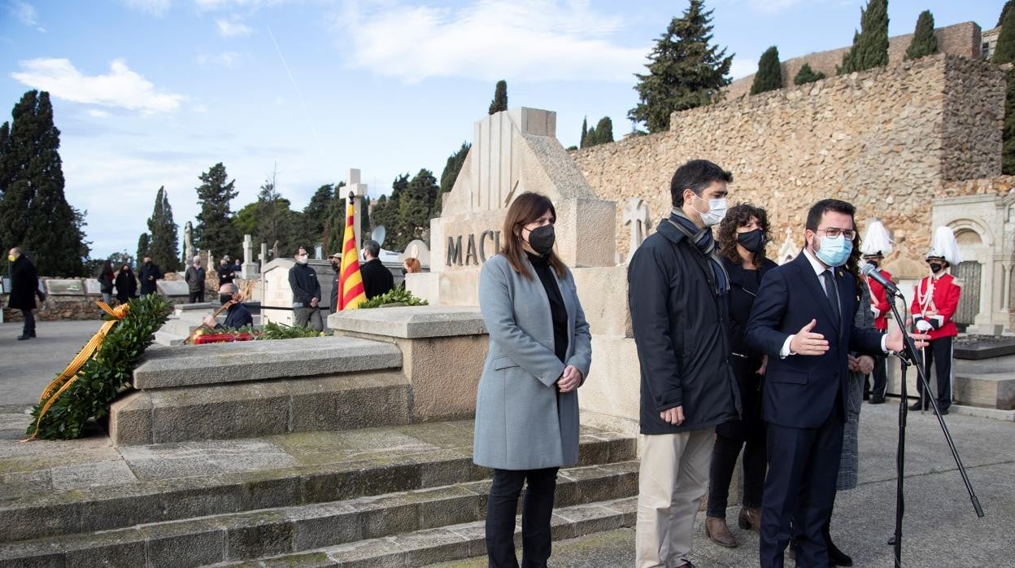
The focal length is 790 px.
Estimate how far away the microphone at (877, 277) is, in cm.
348.8
